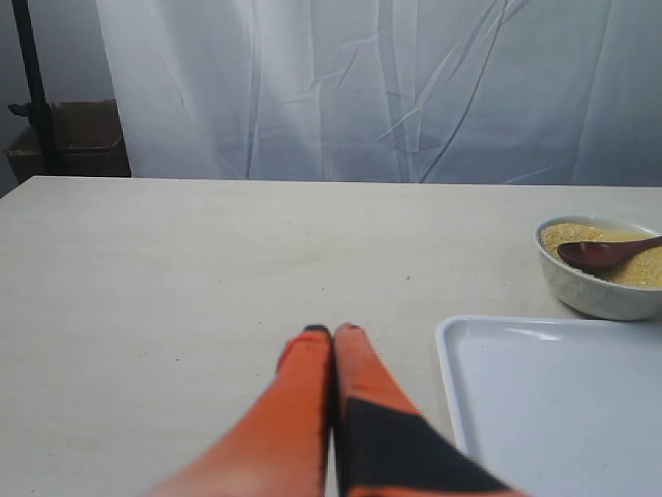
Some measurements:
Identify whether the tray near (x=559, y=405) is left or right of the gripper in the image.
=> Right
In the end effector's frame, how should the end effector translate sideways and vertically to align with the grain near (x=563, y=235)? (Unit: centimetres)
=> 22.8 cm right and 11.4 cm down
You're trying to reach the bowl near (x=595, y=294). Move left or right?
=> Right
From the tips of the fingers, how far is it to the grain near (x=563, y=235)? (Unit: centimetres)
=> 44.6 cm
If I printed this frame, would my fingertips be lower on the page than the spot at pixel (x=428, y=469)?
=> No
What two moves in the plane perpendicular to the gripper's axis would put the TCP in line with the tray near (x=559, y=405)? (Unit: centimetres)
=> 16.2 cm right and 17.7 cm down
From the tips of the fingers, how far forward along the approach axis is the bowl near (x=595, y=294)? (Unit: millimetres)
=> 279 mm
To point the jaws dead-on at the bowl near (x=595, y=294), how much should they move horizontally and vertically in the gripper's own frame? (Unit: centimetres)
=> 21.9 cm right and 13.2 cm down
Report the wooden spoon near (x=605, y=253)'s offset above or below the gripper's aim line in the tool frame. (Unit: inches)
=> 4.7 in down
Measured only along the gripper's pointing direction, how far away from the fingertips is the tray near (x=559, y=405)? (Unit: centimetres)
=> 19.8 cm
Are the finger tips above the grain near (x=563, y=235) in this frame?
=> No
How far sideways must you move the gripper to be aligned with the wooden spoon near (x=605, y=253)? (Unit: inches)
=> 10.1 in right
